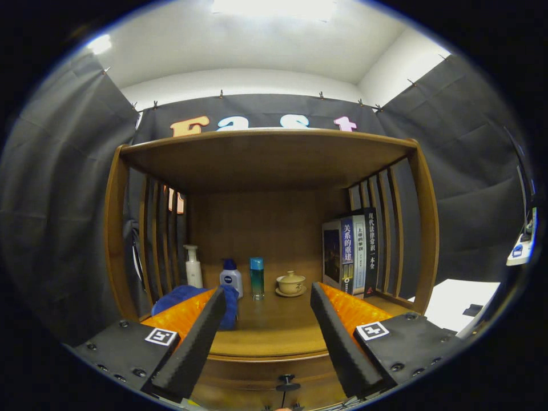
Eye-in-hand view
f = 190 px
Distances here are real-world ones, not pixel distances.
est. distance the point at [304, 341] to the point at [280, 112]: 132.2 centimetres
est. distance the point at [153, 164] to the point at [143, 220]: 13.1 centimetres
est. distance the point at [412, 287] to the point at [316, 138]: 129.8 centimetres
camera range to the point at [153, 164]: 30.2 centimetres
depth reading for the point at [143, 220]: 31.3 centimetres
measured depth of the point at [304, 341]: 23.9 centimetres
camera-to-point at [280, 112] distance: 111.6 centimetres
